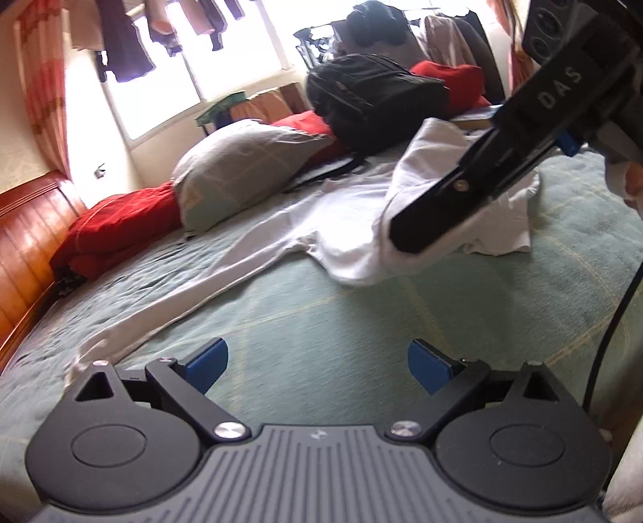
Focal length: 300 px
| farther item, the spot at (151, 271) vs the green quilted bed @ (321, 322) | The spot at (151, 271). |
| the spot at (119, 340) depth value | 33 cm. |
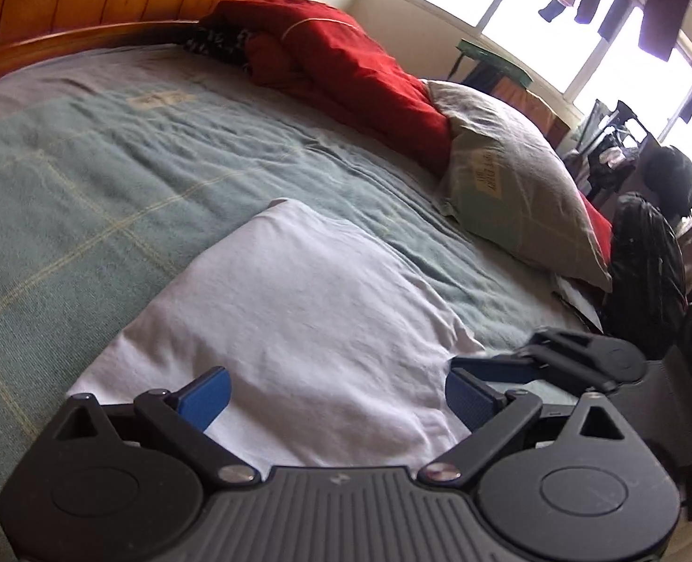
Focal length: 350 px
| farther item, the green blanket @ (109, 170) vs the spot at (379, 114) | The spot at (379, 114). |
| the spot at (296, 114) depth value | 58 cm. |
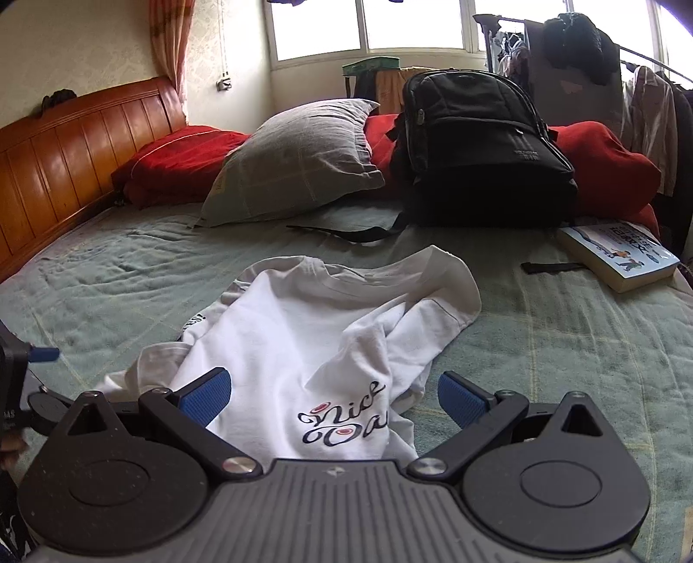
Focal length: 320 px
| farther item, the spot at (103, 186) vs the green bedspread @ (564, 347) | The spot at (103, 186). |
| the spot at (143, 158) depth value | 92 cm. |
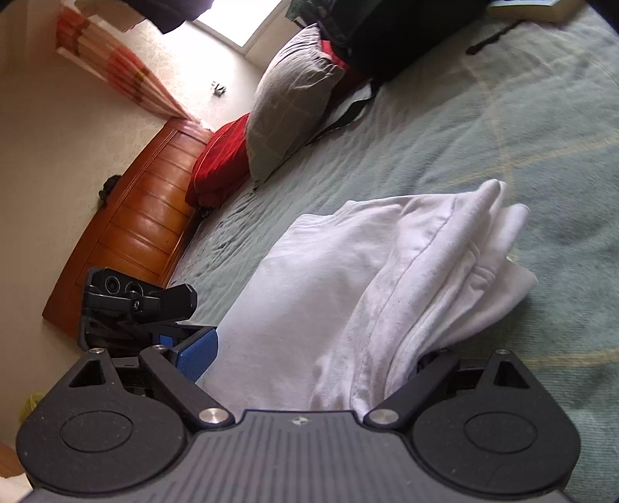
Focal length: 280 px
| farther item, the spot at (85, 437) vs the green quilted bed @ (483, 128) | The green quilted bed @ (483, 128). |
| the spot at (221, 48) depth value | 205 cm. |
